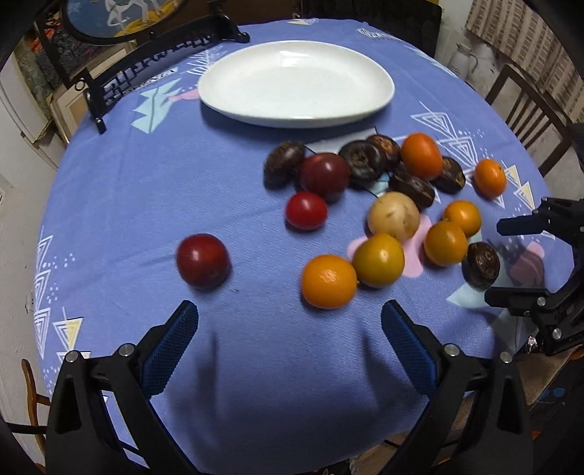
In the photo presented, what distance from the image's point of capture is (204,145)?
0.717 ft

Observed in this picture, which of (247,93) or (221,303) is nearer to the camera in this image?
(221,303)

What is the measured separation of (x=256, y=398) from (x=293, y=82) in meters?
0.352

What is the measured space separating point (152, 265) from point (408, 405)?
0.236 meters

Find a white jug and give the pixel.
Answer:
(463,59)

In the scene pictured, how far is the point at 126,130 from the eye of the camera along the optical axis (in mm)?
252

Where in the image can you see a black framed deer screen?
(120, 18)

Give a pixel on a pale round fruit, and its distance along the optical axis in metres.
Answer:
[393, 216], 0.146 metres

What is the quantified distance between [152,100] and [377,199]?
389mm

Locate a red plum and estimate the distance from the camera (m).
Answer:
(203,260), 0.135 m

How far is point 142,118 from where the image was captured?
0.850ft

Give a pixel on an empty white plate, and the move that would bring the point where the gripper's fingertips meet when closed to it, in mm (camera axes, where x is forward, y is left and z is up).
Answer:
(295, 80), offset (126, -10, 258)

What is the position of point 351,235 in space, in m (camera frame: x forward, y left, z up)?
(0.172, -0.050, 0.004)

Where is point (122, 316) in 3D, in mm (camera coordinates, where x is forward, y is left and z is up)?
(149, 146, -67)

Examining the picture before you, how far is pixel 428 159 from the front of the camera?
0.156 m

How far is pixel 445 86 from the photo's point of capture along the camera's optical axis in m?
0.276

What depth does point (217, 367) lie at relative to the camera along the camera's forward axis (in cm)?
13.5

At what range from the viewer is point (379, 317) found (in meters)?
0.145

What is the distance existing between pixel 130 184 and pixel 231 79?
0.203 meters

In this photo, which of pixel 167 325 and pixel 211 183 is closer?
pixel 167 325

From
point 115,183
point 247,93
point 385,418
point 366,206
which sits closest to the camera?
point 385,418

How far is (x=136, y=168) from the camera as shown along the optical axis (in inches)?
8.44
